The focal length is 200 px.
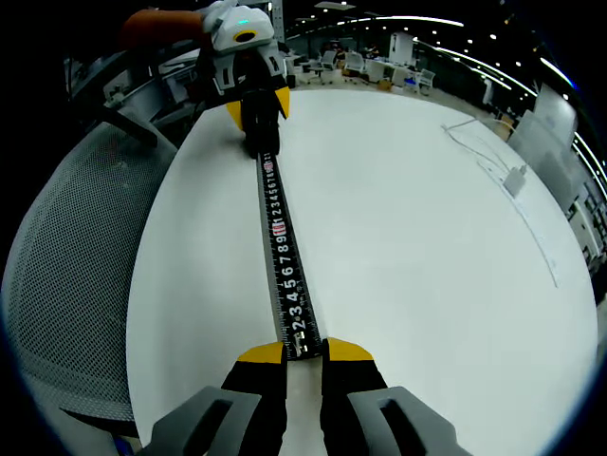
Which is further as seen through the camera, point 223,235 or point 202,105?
point 202,105

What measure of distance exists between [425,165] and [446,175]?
3.7 cm

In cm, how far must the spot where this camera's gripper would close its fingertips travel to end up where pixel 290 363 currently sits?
2.5

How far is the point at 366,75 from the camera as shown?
2603 mm

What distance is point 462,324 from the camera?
12.2 centimetres

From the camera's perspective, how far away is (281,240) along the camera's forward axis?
0.531ft

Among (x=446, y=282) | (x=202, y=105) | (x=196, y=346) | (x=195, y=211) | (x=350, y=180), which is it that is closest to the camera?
(x=196, y=346)

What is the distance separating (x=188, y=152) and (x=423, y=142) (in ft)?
1.369

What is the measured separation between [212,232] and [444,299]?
218 millimetres

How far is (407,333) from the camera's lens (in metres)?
0.124

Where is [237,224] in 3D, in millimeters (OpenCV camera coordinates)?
(-64, -16, 181)

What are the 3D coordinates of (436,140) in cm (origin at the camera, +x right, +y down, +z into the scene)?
(26.9, -20.8, 31.1)

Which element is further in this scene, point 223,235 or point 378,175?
point 378,175

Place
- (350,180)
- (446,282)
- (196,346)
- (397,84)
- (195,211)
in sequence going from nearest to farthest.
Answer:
(196,346)
(446,282)
(195,211)
(350,180)
(397,84)

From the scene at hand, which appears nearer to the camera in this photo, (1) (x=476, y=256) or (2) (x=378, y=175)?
(1) (x=476, y=256)

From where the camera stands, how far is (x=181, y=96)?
79.6cm

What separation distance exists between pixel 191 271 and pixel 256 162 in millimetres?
158

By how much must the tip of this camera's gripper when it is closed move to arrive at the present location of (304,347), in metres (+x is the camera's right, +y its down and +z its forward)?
(-0.005, 0.001, -0.017)

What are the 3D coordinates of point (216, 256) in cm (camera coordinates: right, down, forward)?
(-7.7, 1.3, 16.2)

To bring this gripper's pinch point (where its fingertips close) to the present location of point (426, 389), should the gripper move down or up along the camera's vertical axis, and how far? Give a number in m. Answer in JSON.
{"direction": "down", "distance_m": 0.046}

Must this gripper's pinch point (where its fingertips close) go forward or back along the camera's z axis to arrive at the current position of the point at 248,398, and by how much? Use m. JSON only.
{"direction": "back", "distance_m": 0.074}

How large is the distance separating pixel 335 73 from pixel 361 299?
4144 millimetres

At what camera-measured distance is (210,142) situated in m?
0.287

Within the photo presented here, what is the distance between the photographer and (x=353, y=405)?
49 millimetres

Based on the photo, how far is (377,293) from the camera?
0.471 ft

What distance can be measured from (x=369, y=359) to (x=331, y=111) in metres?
0.422

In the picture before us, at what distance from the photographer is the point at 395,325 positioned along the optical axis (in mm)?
128
